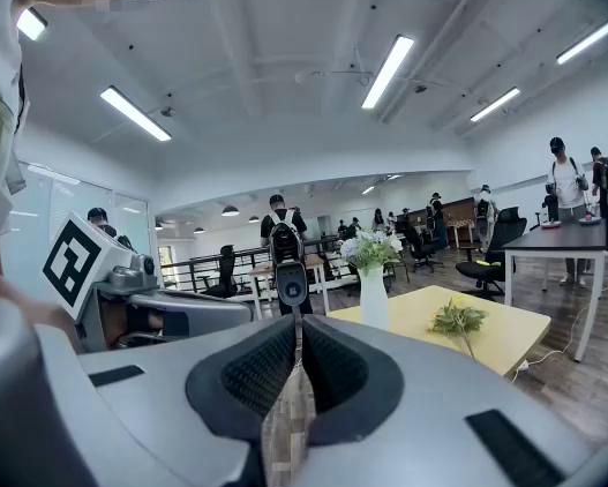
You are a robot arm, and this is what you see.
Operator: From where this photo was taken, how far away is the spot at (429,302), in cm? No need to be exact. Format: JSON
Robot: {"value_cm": 69}
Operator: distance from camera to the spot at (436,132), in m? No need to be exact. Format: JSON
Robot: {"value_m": 3.79}
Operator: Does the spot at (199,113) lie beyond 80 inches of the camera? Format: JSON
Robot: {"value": true}
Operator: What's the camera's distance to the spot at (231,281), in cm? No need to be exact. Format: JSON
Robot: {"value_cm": 294}
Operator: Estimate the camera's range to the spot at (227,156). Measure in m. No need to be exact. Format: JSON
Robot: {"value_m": 3.36}
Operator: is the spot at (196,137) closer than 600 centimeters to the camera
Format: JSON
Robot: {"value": true}
